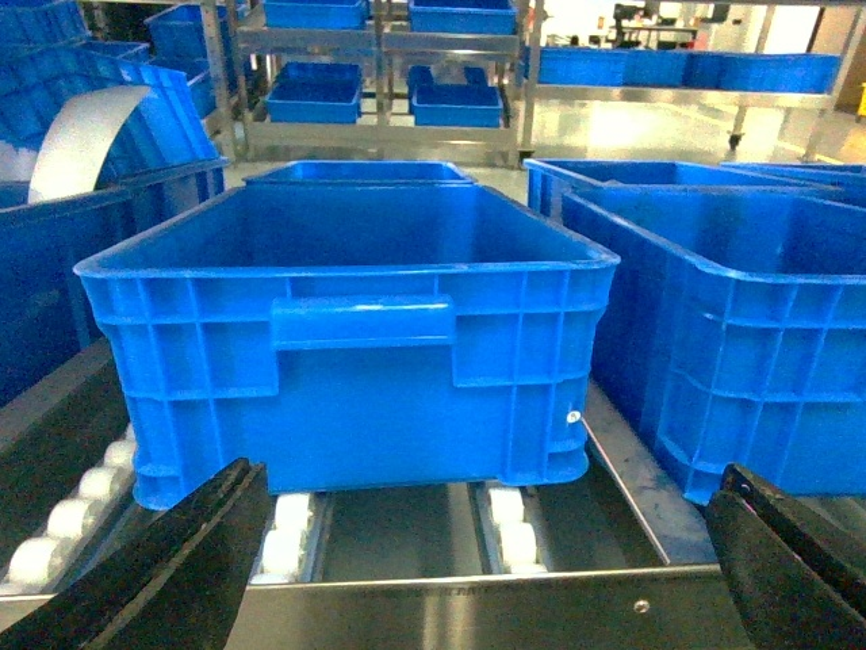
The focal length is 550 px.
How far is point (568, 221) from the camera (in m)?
0.646
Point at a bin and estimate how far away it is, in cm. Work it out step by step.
Location: (344, 359)
Edges: (110, 343), (603, 312)
Size in the image = √((603 − 110)² + (343 − 312)²) = 494 px
Real size ≈ 29.4 cm
Distance = focal length × real size ÷ size in the image = 550 × 29.4 ÷ 494 = 32.7 cm
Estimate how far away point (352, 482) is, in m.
0.369
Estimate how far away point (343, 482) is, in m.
0.368
